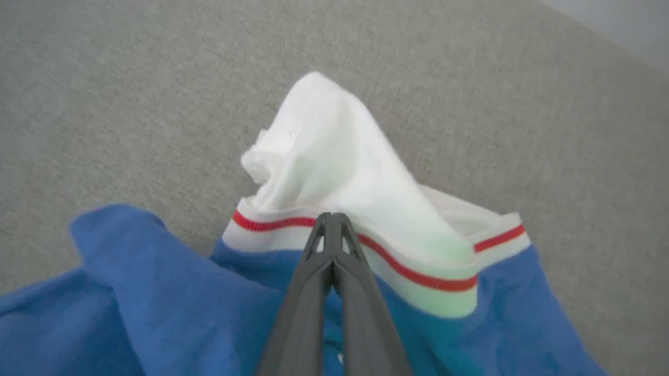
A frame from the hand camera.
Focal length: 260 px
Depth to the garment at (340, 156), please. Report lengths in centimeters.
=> Roughly 10.0 cm.
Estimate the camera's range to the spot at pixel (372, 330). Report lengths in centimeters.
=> Roughly 5.7 cm.
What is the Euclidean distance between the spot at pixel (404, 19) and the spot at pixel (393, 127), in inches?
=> Roughly 3.3 in.
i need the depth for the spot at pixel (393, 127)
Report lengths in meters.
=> Roughly 0.142 m.
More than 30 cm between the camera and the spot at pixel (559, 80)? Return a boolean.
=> False
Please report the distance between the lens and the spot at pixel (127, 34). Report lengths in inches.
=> Roughly 5.7 in.
